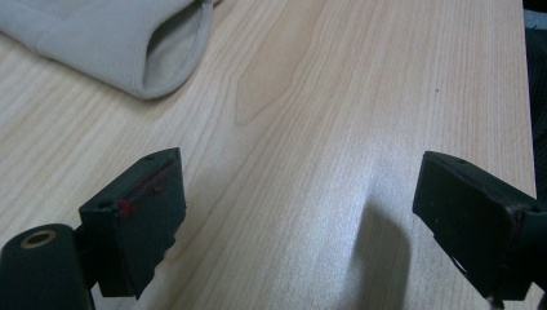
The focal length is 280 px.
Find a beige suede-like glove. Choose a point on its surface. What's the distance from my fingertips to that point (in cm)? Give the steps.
Where the fingertips would meet: pixel (298, 171), depth ~ 11.2 cm
Beige suede-like glove: pixel (132, 41), depth ~ 12.0 cm
Forward = object depth - fingertip depth = 12.0 - 11.2 = 0.8 cm
Right of the fingertips ~ -7.1 cm
Down from the fingertips ~ -5.5 cm
Straight-line distance = sqrt(forward**2 + right**2 + down**2) = sqrt(0.8**2 + (-7.1)**2 + (-5.5)**2) = 9.0 cm
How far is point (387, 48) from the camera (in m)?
0.150
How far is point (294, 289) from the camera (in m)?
0.091
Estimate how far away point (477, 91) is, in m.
0.141
